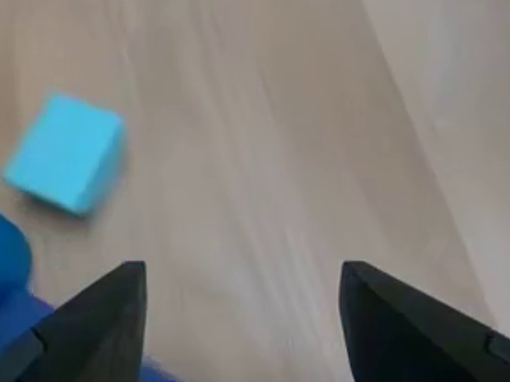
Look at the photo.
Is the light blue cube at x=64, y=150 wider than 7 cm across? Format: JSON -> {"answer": false}
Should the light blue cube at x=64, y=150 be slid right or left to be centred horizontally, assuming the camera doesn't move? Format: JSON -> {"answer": "right"}
